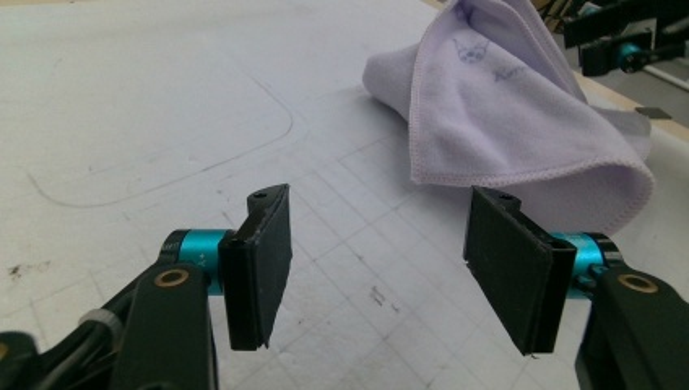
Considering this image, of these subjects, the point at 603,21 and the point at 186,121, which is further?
the point at 603,21

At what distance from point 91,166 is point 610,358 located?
217 mm

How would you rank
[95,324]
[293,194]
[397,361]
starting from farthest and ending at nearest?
[293,194], [397,361], [95,324]

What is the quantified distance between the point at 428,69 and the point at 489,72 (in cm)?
3.9

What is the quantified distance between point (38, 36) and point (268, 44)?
163 mm

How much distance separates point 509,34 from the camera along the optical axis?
24.9 centimetres

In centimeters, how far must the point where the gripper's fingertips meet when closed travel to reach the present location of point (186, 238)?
5.7

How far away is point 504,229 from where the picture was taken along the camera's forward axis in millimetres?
86

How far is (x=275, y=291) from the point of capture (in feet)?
0.277

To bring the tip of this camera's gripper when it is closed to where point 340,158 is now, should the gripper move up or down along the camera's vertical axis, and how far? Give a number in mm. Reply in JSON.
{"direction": "up", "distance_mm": 31}

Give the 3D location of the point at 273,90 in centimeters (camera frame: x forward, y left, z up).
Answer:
(26.0, 5.2, 7.7)

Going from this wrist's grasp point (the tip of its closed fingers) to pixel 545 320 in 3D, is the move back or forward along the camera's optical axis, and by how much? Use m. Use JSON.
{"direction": "back", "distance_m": 0.040}

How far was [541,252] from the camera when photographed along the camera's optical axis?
0.071 m

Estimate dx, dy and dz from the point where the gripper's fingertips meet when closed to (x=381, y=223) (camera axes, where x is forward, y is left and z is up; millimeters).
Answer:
(80, -10, -8)

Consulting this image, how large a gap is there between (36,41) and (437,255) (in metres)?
0.303

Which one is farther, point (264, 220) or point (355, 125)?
point (355, 125)

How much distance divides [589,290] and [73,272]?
175mm

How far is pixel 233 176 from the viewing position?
195mm

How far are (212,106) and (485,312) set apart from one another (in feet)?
0.666

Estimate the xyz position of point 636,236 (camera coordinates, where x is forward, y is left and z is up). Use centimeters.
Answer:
(23.1, -19.2, -2.7)

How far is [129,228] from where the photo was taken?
0.160m

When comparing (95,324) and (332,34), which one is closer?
(95,324)

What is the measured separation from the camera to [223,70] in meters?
0.264

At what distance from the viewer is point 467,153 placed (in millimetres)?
200

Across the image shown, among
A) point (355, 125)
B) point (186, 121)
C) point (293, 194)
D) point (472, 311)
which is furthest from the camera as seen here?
point (355, 125)

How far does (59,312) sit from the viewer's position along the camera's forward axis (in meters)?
0.130

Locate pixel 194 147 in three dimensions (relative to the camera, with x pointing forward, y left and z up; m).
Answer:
(0.203, 0.087, 0.028)
